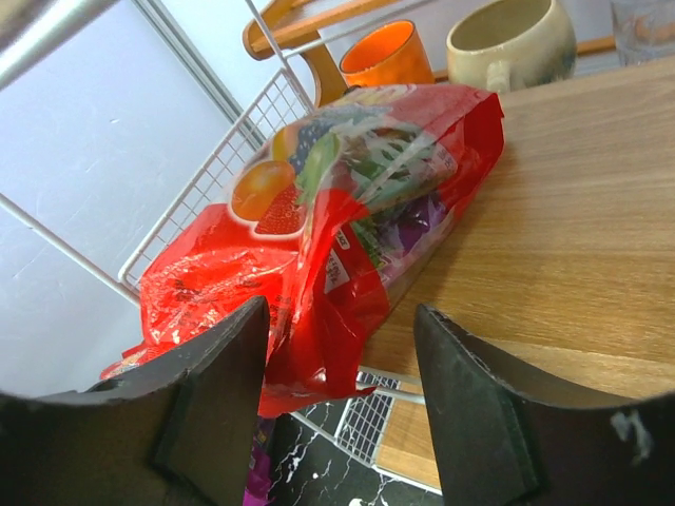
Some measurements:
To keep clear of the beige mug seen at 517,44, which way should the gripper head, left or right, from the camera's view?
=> Left.
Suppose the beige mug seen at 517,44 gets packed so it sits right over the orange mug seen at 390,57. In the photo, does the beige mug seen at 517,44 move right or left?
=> Left.
